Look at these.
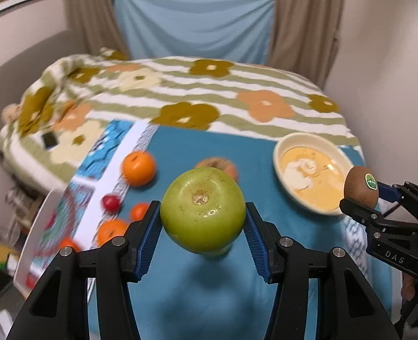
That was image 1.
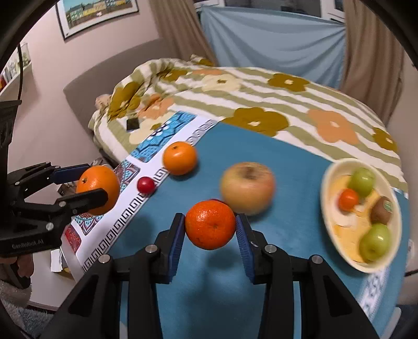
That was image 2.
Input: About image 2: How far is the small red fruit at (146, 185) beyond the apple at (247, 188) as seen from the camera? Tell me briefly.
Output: The small red fruit at (146, 185) sits 7.5 cm further back.
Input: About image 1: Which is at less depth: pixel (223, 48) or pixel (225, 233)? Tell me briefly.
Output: Closer: pixel (225, 233)
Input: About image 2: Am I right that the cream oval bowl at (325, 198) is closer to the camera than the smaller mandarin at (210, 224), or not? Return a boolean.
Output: False
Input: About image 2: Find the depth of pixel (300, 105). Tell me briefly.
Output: It's 66.5 cm away.
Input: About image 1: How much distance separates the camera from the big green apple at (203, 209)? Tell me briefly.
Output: The big green apple at (203, 209) sits about 9.9 cm away.
